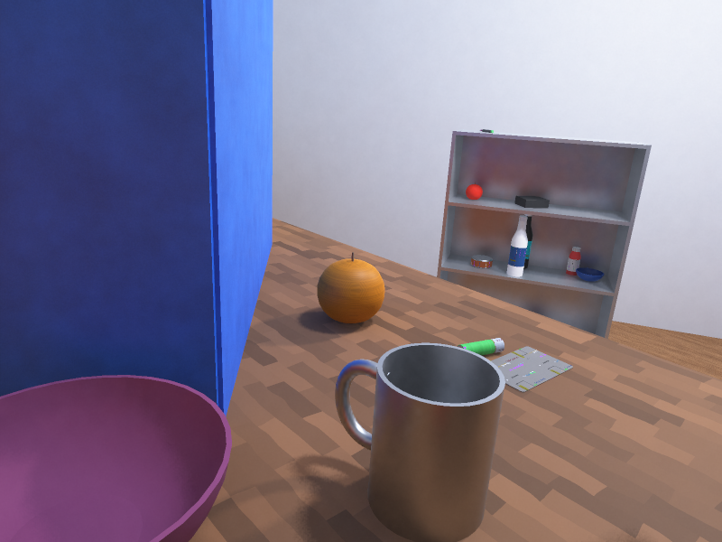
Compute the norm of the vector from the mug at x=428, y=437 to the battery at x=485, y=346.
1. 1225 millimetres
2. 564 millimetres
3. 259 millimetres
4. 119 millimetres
3.
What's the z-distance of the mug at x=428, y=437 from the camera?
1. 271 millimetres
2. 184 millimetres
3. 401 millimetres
1.
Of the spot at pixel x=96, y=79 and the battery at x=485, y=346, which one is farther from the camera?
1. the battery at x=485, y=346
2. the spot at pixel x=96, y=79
1.
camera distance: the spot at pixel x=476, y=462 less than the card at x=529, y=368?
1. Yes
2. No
1.
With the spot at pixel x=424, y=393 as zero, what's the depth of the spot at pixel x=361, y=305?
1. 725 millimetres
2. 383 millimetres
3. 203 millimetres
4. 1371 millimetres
3.
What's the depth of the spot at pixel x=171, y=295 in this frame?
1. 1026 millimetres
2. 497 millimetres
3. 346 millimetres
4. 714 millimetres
3.
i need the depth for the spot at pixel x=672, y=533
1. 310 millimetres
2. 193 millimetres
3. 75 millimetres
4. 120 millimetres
1.
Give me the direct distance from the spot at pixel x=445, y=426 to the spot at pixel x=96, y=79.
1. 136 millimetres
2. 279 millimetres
2.
